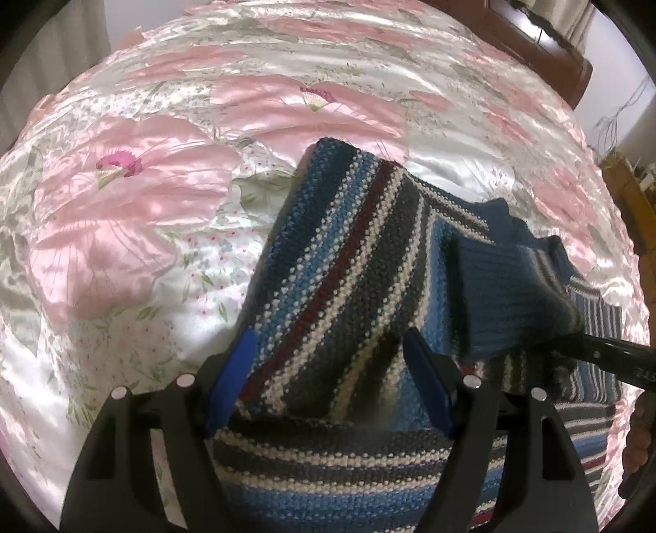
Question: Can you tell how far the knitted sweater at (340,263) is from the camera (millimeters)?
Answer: 137 millimeters

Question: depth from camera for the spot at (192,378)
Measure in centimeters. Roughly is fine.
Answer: 7 centimeters

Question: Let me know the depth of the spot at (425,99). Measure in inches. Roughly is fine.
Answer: 11 inches

